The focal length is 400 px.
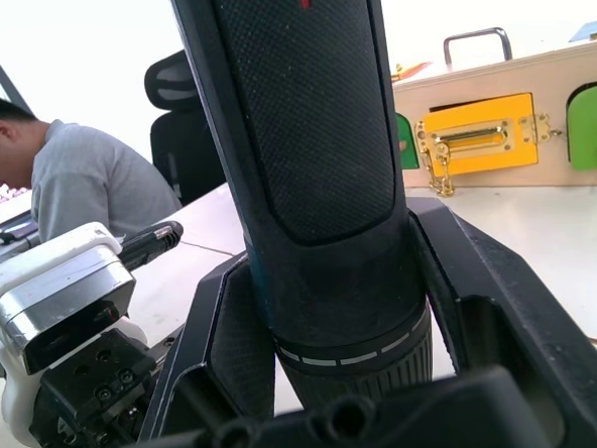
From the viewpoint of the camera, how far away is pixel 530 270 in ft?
0.205

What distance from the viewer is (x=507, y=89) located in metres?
0.345

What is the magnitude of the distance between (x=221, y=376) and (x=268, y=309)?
0.061 feet

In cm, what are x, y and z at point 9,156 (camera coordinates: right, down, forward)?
(-69.1, -16.0, 93.2)

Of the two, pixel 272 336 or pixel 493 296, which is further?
pixel 272 336

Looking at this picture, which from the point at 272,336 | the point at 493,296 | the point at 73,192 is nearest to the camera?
the point at 493,296

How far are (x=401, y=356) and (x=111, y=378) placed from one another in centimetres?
9.6

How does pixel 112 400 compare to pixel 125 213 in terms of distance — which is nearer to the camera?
pixel 112 400

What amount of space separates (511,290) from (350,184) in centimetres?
3.0

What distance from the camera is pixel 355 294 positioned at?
0.240 feet

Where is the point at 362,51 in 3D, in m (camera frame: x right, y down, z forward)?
(0.010, -0.027, 0.062)

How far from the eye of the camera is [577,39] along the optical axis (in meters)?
0.297

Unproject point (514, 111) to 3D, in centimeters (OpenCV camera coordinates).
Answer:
(19.1, -9.9, 34.8)

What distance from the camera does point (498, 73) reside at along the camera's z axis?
0.345 m

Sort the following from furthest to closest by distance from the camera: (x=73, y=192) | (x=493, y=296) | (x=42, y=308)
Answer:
1. (x=73, y=192)
2. (x=42, y=308)
3. (x=493, y=296)

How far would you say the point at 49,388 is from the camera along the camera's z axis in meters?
0.123

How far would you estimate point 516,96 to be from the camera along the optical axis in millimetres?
340

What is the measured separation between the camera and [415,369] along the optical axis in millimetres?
85

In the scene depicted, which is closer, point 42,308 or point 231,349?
point 231,349

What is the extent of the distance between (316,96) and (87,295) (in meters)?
0.105

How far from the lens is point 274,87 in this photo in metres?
0.060

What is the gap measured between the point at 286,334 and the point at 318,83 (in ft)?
0.154

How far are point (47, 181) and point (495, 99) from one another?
35.59 inches
